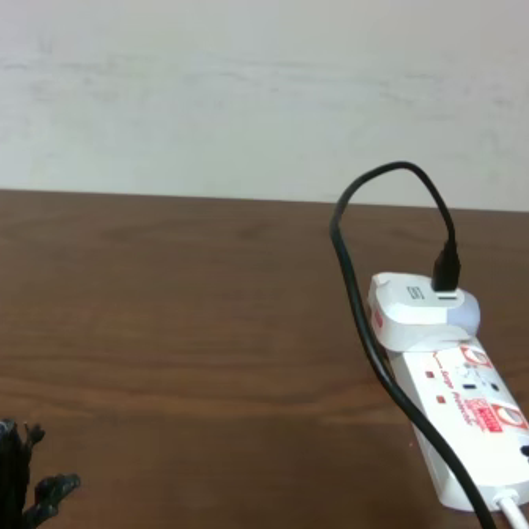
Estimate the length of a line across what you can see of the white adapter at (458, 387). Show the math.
True size ≈ 15.2 cm
Endpoints: (405, 275), (511, 500)
Size in the image = √((511 − 405)² + (500 − 275)²) = 249 px
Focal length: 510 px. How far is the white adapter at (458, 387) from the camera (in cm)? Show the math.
Distance from the camera = focal length × true size ÷ size in the image = 510 × 15.2 ÷ 249 = 31.1 cm
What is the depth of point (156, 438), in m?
0.300
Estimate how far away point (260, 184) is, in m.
0.612
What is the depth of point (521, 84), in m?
0.564
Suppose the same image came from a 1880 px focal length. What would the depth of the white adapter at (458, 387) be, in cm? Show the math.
Distance from the camera = focal length × true size ÷ size in the image = 1880 × 15.2 ÷ 249 = 114.8 cm
